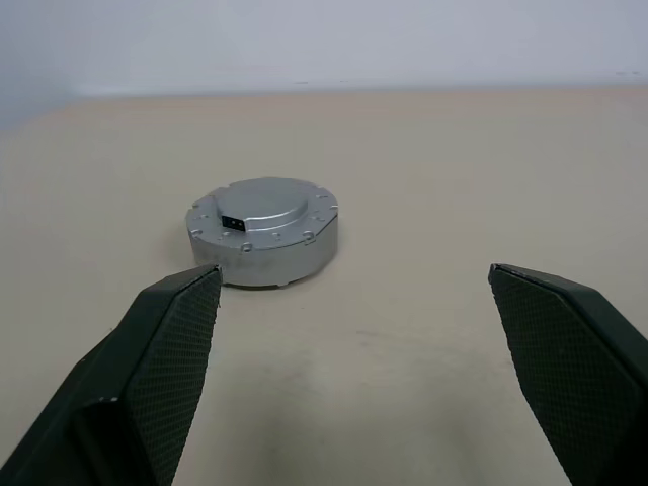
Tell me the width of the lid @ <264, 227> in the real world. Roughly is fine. Approx. 8 centimetres
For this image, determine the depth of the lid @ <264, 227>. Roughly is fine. Approx. 22 centimetres
